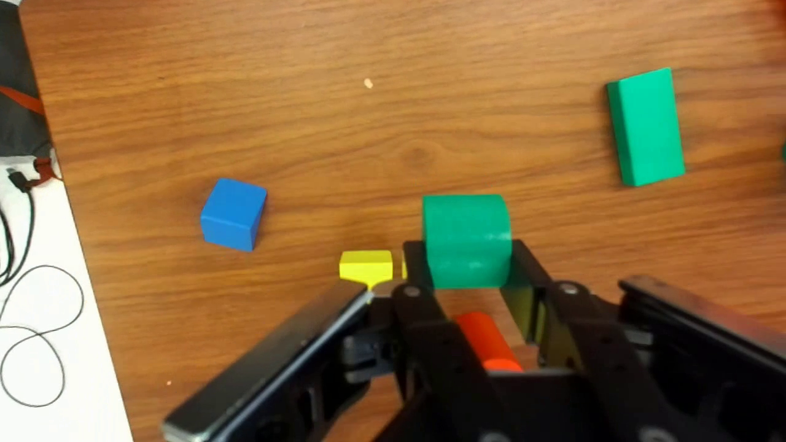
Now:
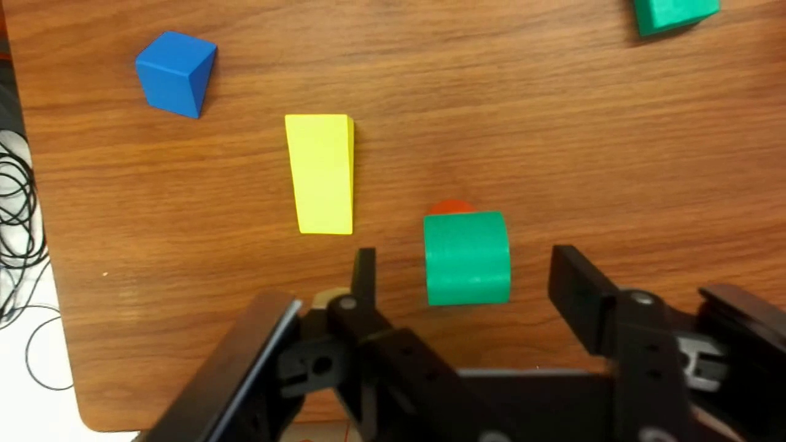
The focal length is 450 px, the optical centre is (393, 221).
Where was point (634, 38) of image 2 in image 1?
[617, 184]
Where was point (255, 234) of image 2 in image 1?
hidden
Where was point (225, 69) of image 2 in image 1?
[275, 209]
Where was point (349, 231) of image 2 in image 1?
hidden
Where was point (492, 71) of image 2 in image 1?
hidden
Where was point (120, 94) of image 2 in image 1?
[177, 231]
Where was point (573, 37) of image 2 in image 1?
[570, 183]
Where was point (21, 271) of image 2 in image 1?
out of view
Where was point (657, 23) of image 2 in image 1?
[637, 182]
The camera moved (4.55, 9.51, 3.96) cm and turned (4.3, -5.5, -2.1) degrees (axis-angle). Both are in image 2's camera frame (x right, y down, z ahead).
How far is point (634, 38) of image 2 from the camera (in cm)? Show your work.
Match in image 1: (617, 184)
Lens distortion: small
With the camera's turn undone = (617, 184) rotated by (-4.3, 5.5, 2.1) degrees = (674, 226)
Shift in y = 226 − 38 = 188 px
Pixels from centre = 226 − 221 = 5 px
Depth = (focal length × move down − pixels from centre × move ahead) ÷ shift = (450 × 9.51 − 5 × 3.96) ÷ 188 = (4279.5 − 19.8) ÷ 188 = 4259.7 ÷ 188 = 22.7 cm
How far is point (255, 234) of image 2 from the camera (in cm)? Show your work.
Match in image 1: hidden, so can't triangulate
Depth by eye ≈ 25.8 cm
